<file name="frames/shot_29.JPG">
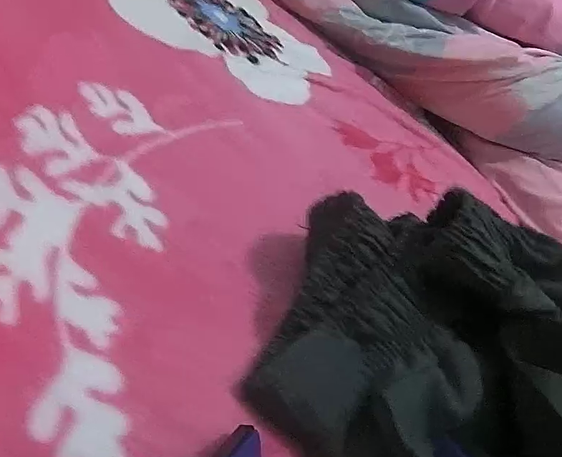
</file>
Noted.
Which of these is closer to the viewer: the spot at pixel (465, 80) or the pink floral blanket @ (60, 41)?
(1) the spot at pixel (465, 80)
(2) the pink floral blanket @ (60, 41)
(2) the pink floral blanket @ (60, 41)
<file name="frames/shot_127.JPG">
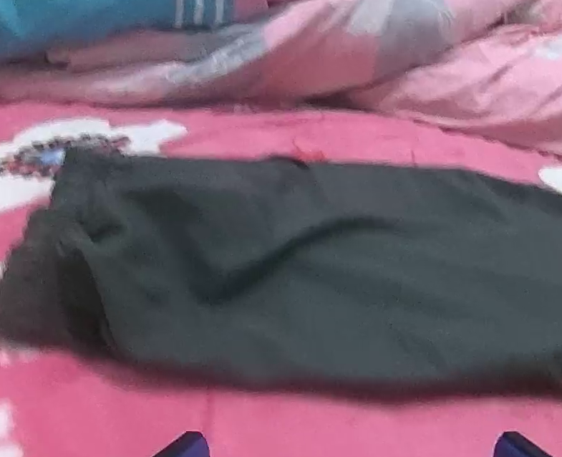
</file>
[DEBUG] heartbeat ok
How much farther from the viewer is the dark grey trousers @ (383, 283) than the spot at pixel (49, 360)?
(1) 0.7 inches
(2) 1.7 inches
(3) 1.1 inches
(2) 1.7 inches
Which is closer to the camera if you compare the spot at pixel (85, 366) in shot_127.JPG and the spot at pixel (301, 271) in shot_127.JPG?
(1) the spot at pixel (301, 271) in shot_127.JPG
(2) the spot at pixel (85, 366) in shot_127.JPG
(2) the spot at pixel (85, 366) in shot_127.JPG
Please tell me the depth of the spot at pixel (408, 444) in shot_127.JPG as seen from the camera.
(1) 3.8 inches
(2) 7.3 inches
(2) 7.3 inches
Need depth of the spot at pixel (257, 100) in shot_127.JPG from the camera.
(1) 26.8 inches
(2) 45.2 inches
(1) 26.8 inches
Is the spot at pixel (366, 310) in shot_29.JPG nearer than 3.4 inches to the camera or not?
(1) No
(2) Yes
(1) No
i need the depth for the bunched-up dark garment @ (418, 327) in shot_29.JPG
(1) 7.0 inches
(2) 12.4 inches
(1) 7.0 inches
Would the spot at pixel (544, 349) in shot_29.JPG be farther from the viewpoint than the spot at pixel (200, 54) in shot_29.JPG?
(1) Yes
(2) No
(2) No
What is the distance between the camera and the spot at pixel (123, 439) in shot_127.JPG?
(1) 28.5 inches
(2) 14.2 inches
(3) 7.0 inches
(3) 7.0 inches
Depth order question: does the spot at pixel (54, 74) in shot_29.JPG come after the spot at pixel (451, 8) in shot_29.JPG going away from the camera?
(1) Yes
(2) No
(2) No
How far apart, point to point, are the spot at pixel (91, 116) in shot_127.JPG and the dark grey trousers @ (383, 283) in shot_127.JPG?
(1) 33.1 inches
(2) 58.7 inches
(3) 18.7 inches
(3) 18.7 inches
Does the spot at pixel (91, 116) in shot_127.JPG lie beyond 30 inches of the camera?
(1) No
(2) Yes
(1) No
